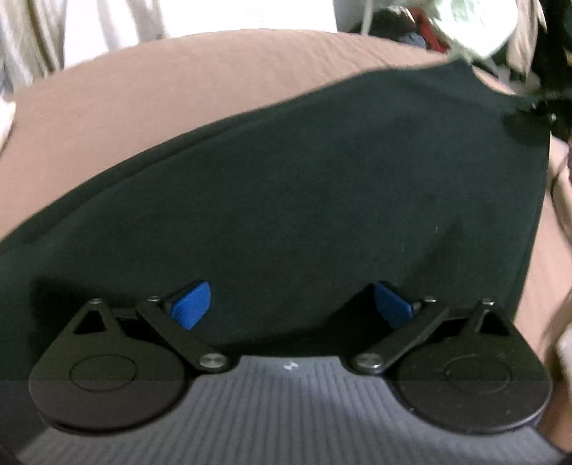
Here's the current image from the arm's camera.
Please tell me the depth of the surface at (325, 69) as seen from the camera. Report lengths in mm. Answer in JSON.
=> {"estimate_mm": 359}
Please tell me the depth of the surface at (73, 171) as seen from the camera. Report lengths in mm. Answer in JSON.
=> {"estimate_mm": 228}
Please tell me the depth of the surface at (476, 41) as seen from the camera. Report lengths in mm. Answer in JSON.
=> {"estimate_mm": 596}
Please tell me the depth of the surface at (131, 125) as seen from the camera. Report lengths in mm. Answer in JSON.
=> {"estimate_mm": 268}
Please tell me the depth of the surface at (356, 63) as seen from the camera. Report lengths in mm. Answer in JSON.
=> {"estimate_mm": 386}
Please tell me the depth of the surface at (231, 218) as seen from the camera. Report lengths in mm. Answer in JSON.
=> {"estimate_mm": 165}
